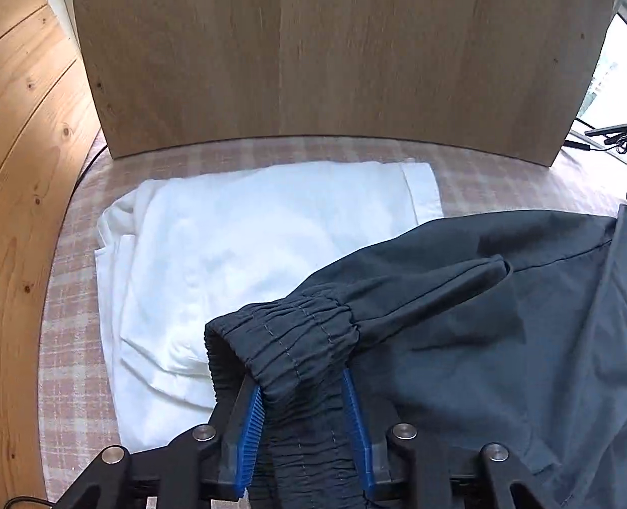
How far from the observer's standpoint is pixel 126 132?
22.7 centimetres

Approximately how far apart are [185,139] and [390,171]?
7.17 inches

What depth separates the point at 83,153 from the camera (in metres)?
0.241

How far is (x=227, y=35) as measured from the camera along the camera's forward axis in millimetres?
192

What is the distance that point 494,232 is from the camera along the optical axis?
186 mm

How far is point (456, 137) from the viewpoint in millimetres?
308

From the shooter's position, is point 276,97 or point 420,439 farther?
point 276,97

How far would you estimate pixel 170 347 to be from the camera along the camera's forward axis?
0.135 meters

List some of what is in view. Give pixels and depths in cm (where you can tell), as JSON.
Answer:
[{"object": "folded white garment", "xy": [260, 263], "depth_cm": 17.1}, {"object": "dark grey trousers", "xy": [486, 333]}, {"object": "counter", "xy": [74, 403], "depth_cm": 14.1}, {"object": "wooden board", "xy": [335, 52], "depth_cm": 22.4}]

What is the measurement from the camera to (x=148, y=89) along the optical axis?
205mm

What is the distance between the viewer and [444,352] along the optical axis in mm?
148

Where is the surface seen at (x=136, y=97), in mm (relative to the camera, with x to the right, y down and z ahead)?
(-147, -139, 206)

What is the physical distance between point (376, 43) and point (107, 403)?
34.5 cm

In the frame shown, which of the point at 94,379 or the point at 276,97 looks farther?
the point at 276,97

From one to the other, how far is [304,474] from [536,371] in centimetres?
16.7

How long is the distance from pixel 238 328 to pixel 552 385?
0.694 ft

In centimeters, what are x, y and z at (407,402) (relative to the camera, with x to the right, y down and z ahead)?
(4.8, 7.3, 13.6)

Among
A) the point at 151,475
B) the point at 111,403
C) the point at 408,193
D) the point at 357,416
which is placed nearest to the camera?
the point at 151,475
